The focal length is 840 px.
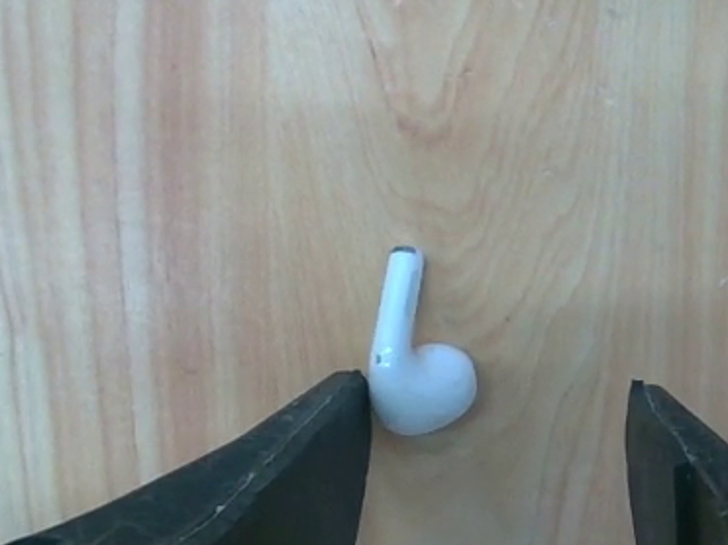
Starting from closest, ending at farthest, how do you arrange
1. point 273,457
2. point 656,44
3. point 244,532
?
1. point 244,532
2. point 273,457
3. point 656,44

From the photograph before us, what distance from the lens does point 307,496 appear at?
0.108 meters

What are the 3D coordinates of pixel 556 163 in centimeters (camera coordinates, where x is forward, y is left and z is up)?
(14.7, -3.4, 1.9)

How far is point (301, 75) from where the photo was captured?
14.7 cm

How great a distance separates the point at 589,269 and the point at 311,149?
0.176 feet

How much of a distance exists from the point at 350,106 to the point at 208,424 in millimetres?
61

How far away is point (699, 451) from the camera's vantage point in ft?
0.325

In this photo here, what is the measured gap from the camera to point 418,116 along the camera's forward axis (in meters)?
0.147

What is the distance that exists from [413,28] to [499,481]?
0.084 metres

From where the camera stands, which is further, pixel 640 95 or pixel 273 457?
pixel 640 95

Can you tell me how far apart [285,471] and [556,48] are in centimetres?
8.7

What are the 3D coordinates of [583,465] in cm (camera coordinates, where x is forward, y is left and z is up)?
(15.6, -4.2, -3.7)

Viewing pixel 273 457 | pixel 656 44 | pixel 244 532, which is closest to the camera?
pixel 244 532

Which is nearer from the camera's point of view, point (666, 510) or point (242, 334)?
point (666, 510)

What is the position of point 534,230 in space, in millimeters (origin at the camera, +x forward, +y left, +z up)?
(149, -31, 8)

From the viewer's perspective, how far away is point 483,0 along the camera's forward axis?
0.471ft

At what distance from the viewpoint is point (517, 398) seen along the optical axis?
0.506 feet

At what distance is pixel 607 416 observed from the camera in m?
0.154

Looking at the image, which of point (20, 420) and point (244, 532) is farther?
point (20, 420)

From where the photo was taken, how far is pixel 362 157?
0.149 meters

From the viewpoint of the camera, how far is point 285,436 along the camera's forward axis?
0.116m

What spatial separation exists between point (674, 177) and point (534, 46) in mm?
34
